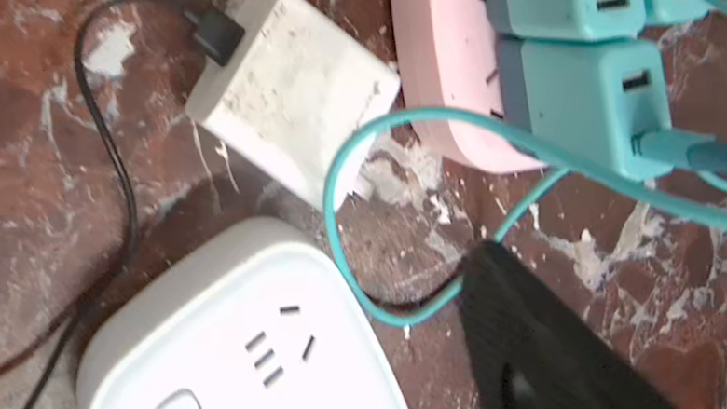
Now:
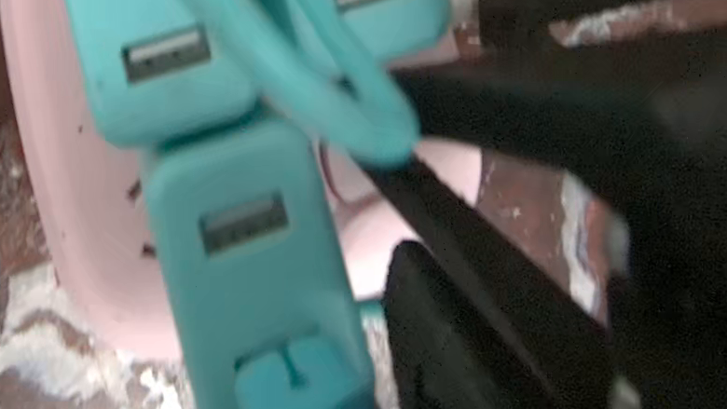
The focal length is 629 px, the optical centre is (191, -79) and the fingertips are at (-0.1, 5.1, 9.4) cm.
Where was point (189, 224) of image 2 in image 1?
[618, 77]
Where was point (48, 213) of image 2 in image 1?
[445, 85]
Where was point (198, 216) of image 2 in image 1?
[621, 74]
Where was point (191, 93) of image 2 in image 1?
[621, 20]
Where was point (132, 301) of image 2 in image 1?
[488, 136]
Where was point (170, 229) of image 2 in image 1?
[612, 78]
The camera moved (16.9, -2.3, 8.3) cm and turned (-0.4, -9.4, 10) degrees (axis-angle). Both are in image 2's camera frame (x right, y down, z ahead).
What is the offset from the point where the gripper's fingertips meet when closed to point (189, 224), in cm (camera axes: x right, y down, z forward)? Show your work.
In image 1: (618, 77)
Lens distortion: small
Without the rotation = (618, 77) rotated by (0.4, 9.4, -10) degrees = (813, -3)
Disparity in x = 813 - 189 = 624 px
Pixels from centre = 813 - 191 = 622 px
Depth = (focal length * move right - pixels from centre * move ahead) / disparity = (629 * 16.9 - 622 * 8.3) / 624 = (10630.1 - 5162.6) / 624 = 5467.5 / 624 = 8.8 cm
Right of the camera ≈ 0.0 cm
Down from the camera ≈ 3.9 cm
From the fingertips = (right, down, depth) - fingertips = (0.0, 3.9, 8.8) - (-0.1, 5.1, 9.4) = (0.1, -1.2, -0.6) cm
Would closing now pinch that exact spot? maybe
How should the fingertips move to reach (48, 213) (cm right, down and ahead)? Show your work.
In image 1: (445, 85)
Lens distortion: small
Without the rotation = (445, 85) rotated by (0.4, 9.4, -10) degrees = (601, 35)
Disparity in x = 601 - 48 = 553 px
Pixels from centre = 601 - 191 = 410 px
Depth = (focal length * move right - pixels from centre * move ahead) / disparity = (629 * 16.9 - 410 * 8.3) / 553 = (10630.1 - 3403) / 553 = 7227.1 / 553 = 13.1 cm
Right of the camera ≈ -3.0 cm
Down from the camera ≈ 5.7 cm
From the fingertips = (right, down, depth) - fingertips = (-3.0, 5.7, 13.1) - (-0.1, 5.1, 9.4) = (-2.9, 0.6, 3.7) cm
Would closing now pinch that exact spot? no
